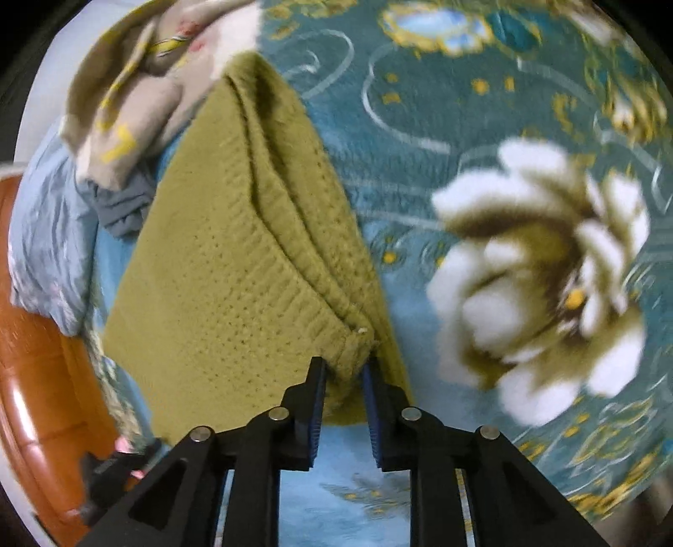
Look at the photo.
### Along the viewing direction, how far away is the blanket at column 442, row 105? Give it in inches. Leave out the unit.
3.8

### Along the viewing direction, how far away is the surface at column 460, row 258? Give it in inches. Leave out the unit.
4.3

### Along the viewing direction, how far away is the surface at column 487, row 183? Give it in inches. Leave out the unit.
3.9

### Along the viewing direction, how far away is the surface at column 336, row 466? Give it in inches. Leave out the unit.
5.8

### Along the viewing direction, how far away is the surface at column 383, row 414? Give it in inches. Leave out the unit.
2.9

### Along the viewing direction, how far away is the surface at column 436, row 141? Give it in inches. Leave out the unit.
4.1

